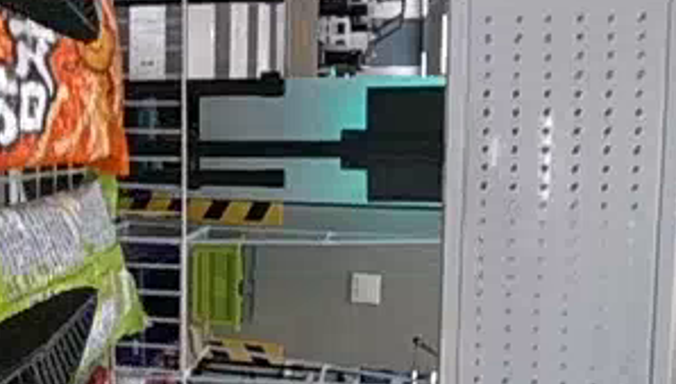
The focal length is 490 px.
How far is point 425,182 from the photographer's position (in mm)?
1438

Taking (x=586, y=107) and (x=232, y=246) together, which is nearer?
(x=586, y=107)

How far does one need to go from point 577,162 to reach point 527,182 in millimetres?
46

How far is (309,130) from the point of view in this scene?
7.108ft

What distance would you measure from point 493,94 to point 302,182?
1.755 metres

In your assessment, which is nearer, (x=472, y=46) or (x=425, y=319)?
(x=472, y=46)

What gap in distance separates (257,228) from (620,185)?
182.4 centimetres

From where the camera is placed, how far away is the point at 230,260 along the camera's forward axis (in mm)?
1849

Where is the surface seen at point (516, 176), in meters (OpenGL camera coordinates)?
(0.157, 0.015, -0.453)

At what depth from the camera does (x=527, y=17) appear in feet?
1.438

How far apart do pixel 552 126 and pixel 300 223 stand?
5.975 ft

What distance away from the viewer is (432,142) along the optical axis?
4.431 feet

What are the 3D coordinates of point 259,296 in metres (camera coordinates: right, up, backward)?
(-0.359, -0.471, -2.235)

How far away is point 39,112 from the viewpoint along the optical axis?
1.012 ft

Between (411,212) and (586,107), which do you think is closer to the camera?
(586,107)

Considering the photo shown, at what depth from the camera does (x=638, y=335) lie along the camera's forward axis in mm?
460

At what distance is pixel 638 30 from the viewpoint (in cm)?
43.8
